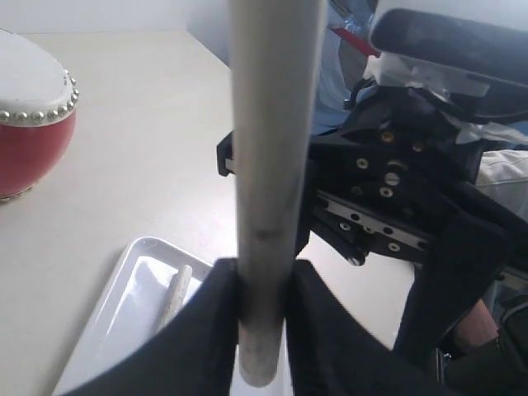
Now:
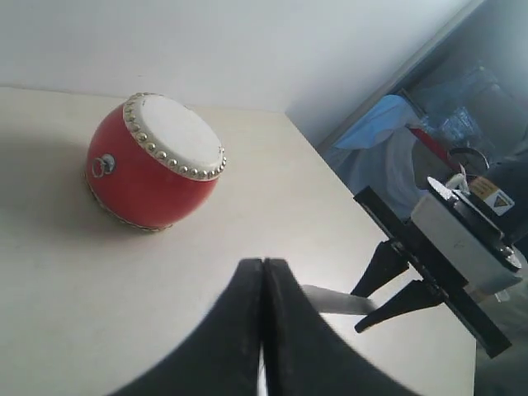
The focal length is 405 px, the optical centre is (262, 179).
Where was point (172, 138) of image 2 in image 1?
out of view
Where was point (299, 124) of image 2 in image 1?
[210, 42]
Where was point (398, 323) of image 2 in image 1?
hidden
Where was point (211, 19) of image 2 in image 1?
out of view
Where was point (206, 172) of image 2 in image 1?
[43, 114]
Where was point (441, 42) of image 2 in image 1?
out of view
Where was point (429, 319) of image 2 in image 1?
hidden
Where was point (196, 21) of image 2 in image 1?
out of view
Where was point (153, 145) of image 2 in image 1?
out of view
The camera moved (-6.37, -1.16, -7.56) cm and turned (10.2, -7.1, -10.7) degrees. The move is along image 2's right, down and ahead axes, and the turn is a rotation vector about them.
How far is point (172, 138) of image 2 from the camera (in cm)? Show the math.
Same point in image 1: out of view, so can't triangulate
Depth by eye ≈ 40.7 cm
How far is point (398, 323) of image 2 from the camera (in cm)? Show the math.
Same point in image 1: hidden, so can't triangulate
Depth by eye ≈ 70.4 cm
